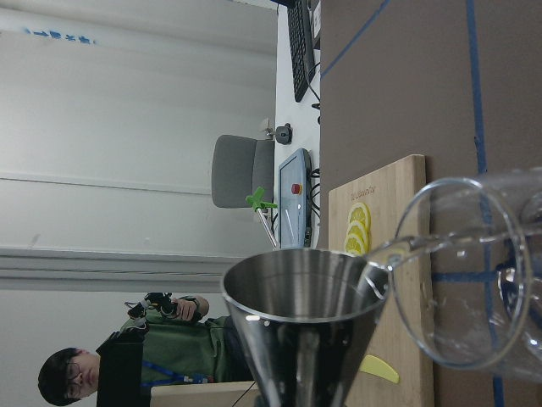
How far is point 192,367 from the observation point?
160.6 cm

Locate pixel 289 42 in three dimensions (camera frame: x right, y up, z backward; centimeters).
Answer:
(6.3, 57.8, -139.9)

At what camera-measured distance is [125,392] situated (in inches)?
45.25

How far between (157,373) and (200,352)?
0.606 ft

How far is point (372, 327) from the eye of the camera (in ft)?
0.61

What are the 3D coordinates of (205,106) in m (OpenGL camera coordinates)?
(-0.463, 0.697, -2.766)

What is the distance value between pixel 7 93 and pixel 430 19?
8.970 ft

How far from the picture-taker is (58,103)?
2506 mm

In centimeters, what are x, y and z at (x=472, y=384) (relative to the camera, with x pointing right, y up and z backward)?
(18.8, -16.7, -36.6)

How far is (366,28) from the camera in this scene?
621mm

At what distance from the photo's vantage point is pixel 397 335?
0.46 metres

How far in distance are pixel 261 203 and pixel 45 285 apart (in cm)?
83.8

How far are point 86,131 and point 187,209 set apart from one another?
31.77 inches

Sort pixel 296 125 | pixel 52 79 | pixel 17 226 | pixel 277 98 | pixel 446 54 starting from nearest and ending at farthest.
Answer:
pixel 446 54, pixel 296 125, pixel 277 98, pixel 17 226, pixel 52 79

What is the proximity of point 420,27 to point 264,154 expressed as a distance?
1.87 m

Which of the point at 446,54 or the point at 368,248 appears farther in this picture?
the point at 368,248

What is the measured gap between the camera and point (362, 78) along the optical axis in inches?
24.47

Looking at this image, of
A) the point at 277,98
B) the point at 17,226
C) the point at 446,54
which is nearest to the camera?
the point at 446,54

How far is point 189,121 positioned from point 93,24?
2.618 ft

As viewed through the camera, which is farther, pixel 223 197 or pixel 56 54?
pixel 56 54

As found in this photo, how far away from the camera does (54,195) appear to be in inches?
94.48

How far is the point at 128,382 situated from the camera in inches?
45.52

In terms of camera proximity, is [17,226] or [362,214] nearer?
[362,214]
